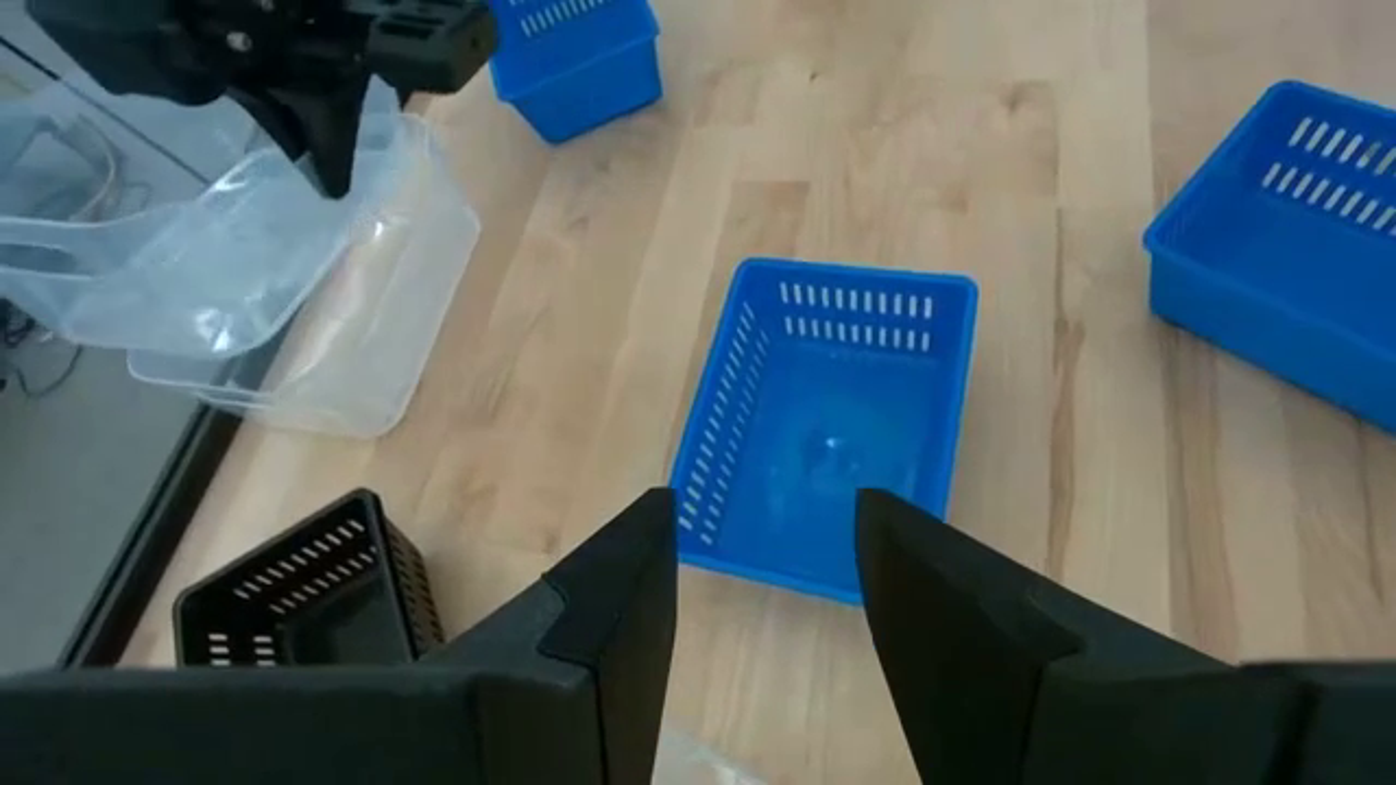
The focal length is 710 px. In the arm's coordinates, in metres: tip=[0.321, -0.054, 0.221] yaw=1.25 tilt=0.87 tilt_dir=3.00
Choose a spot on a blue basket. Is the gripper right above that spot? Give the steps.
Blue basket: at (836, 373)
Going straight down, the gripper lands at: (840, 690)
Offset right in the image ≈ 0.012 m
Offset up in the image ≈ 0.153 m
Image right, in the arm's axes = (cos(yaw), sin(yaw)) = (cos(1.25), sin(1.25)) = (0.315, 0.949)
Image up, in the arm's axes = (-sin(yaw), cos(yaw)) = (-0.949, 0.315)
Move = offset right × image right + offset up × image up = 0.012 × (0.315, 0.949) + 0.153 × (-0.949, 0.315) = (-0.141, 0.060) m
New position = tip + move = (0.321, -0.054) + (-0.141, 0.060) = (0.180, 0.006) m
Length of the move = √((-0.141)² + 0.060²) = 0.153 m
Lined up (within 0.02 m)? 0.153 ≥ 0.02, so no
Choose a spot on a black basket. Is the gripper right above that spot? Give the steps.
Black basket: at (317, 602)
Going straight down, the gripper lands at: (840, 690)
Offset right in the image ≈ -0.272 m
Offset up in the image ≈ 0.049 m
Image right, in the arm's axes = (cos(yaw), sin(yaw)) = (cos(1.25), sin(1.25)) = (0.315, 0.949)
Image up, in the arm's axes = (-sin(yaw), cos(yaw)) = (-0.949, 0.315)
Move = offset right × image right + offset up × image up = -0.272 × (0.315, 0.949) + 0.049 × (-0.949, 0.315) = (-0.132, -0.243) m
New position = tip + move = (0.321, -0.054) + (-0.132, -0.243) = (0.189, -0.297) m
Length of the move = √((-0.132)² + (-0.243)²) = 0.277 m
Lined up (within 0.02 m)? 0.277 ≥ 0.02, so no
